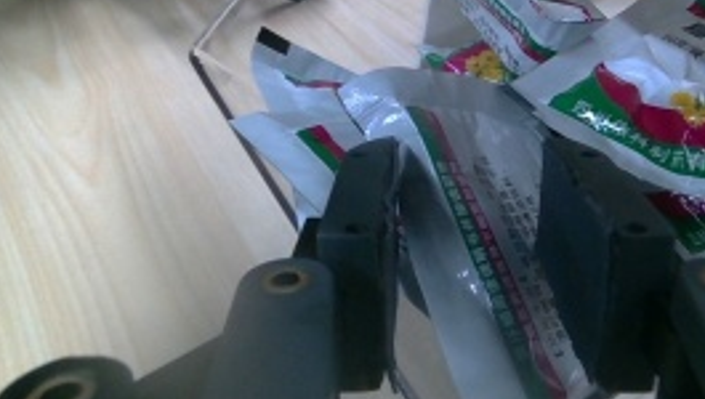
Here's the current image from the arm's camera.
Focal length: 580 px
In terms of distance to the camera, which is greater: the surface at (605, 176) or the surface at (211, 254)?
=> The surface at (211, 254)
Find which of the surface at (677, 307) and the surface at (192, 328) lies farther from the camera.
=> The surface at (192, 328)
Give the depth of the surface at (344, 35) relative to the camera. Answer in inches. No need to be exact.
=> Approx. 11 inches
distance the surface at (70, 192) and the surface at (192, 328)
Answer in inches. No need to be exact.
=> Approx. 3 inches
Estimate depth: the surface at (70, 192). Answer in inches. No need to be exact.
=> Approx. 9 inches
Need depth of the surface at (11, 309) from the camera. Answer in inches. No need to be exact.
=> Approx. 8 inches
